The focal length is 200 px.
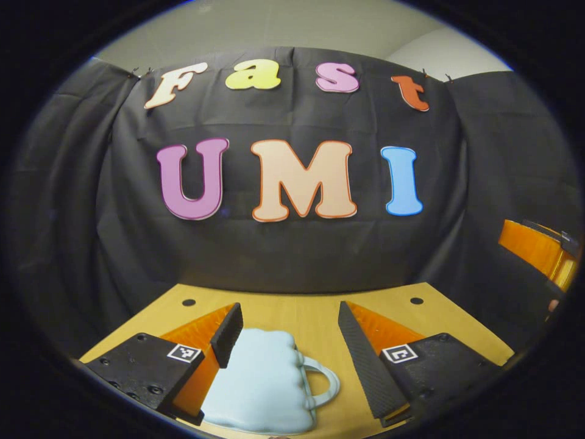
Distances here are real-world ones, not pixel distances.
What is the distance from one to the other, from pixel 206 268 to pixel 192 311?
0.673 ft

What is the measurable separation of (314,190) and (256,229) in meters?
0.233

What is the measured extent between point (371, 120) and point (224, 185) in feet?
1.874

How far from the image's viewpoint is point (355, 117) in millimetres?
570

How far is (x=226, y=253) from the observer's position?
64.9 centimetres

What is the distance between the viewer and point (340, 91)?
556 millimetres

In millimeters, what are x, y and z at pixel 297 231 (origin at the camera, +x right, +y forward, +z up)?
(15, 624, -45)

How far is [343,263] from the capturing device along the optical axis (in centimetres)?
65.1

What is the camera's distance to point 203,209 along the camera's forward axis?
0.606 meters

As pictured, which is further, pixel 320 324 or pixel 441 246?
pixel 441 246

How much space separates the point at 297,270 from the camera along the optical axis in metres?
0.659

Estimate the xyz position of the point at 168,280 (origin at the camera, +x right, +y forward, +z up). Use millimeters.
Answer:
(-547, 695, -299)

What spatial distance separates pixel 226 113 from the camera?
0.547 m

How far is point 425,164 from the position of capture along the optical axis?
600 mm

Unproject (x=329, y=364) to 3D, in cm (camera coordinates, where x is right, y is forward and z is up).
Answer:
(8.3, 31.7, -37.0)

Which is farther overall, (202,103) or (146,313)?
(202,103)

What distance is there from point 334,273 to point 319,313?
0.179m

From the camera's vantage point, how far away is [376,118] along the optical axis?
572mm

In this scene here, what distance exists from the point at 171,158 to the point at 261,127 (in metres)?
0.338

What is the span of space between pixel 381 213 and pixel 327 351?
51.0 cm
